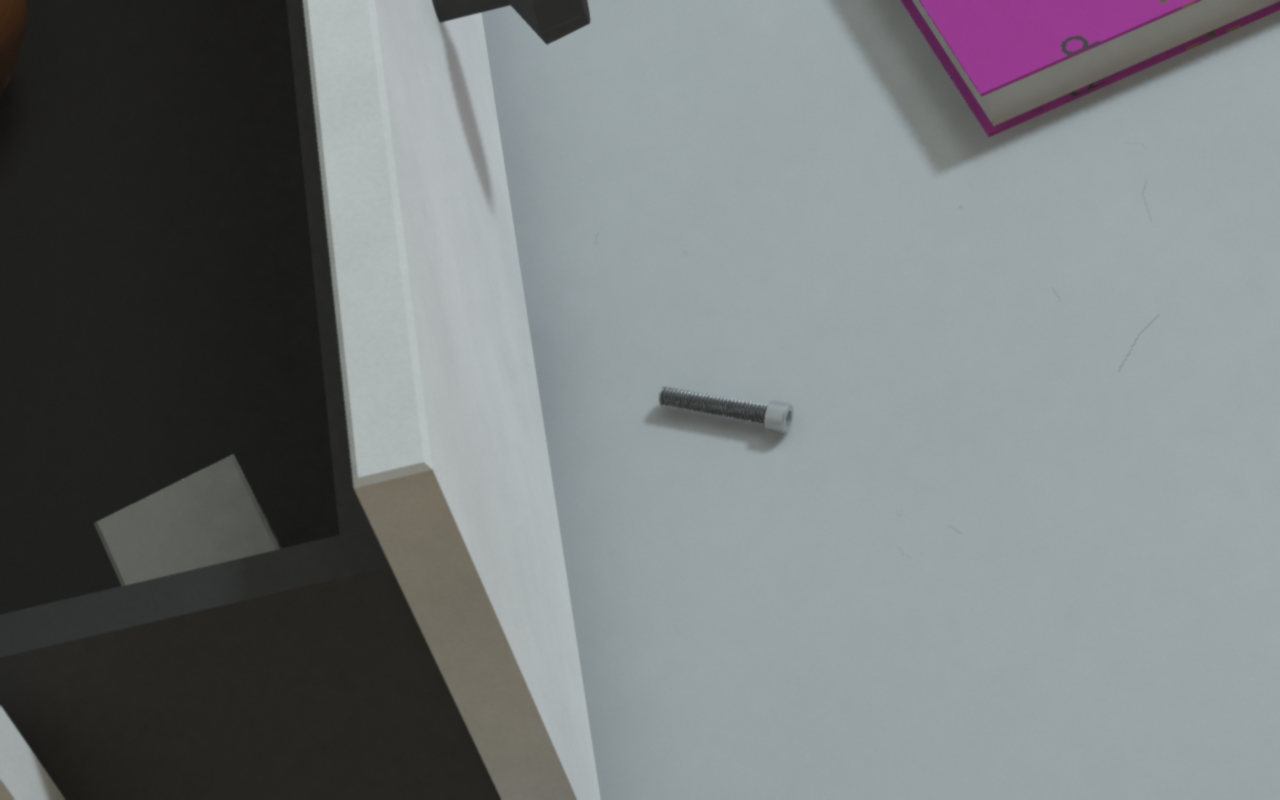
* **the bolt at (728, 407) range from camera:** 25.6 inches.
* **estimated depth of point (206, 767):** 21.1 inches.
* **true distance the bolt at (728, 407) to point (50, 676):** 7.2 inches.
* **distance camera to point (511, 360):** 24.2 inches.
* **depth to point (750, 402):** 25.6 inches.
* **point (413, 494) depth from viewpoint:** 19.0 inches.
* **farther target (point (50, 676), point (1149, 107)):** Point (1149, 107).
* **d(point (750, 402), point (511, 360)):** 2.3 inches.
